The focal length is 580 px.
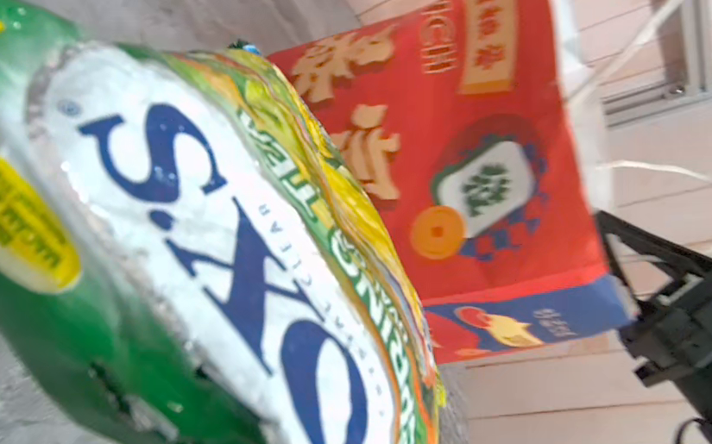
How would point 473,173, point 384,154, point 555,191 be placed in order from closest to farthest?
point 555,191, point 473,173, point 384,154

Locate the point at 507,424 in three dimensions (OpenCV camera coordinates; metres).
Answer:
(0.216, 0.271, 0.840)

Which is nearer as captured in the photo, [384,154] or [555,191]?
[555,191]

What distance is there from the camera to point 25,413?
0.28 meters

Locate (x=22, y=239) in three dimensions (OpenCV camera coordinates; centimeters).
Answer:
(-4.1, 0.2, 7.0)

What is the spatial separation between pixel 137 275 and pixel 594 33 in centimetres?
83.8

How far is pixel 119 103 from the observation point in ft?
0.27

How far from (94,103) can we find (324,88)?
26.9cm

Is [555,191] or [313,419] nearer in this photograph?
[313,419]

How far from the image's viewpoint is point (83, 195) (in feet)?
0.23

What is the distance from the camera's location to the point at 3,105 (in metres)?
0.07

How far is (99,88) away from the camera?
80 mm

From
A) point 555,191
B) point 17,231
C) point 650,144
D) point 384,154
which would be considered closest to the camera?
point 17,231

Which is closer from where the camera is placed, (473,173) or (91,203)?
(91,203)

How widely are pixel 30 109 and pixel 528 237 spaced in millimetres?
219

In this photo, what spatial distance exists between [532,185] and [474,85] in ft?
0.21

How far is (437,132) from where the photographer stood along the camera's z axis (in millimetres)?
299

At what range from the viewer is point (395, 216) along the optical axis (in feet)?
0.96

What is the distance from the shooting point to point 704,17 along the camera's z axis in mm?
706

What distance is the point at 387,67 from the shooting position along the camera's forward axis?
0.32 metres

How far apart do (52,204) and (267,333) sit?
33mm

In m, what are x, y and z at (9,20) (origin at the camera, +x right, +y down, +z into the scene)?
(-0.045, -0.025, 0.074)

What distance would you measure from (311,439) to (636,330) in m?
0.33
